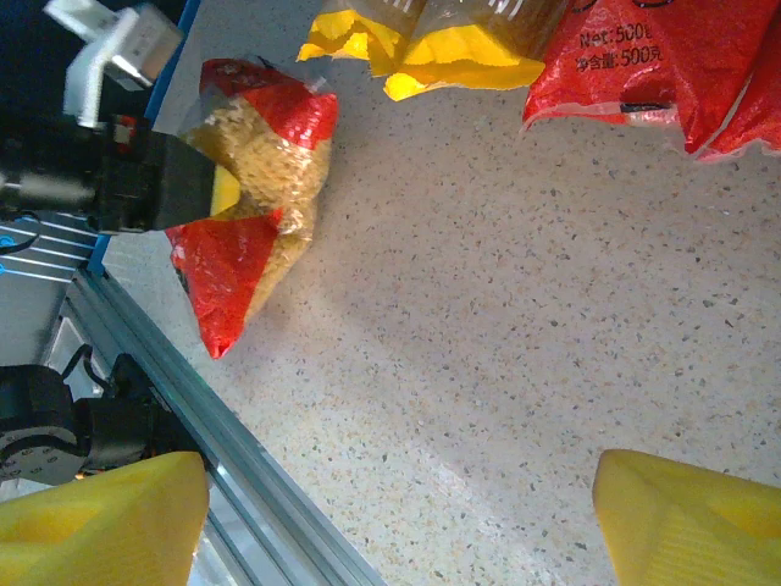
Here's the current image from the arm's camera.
Q1. Relative to the gripper's current aim, how far over and up or down is the red pack at (627, 61)?
A1. Right 0.081 m; up 0.073 m.

Q2. fingertips to the red bag at (754, 121) under 0.08 m? Return a boolean.
A2. False

Q3. Robot self-check: advance 0.06 m in gripper direction; still short of the red pack at (627, 61)? Return a boolean.
A3. True

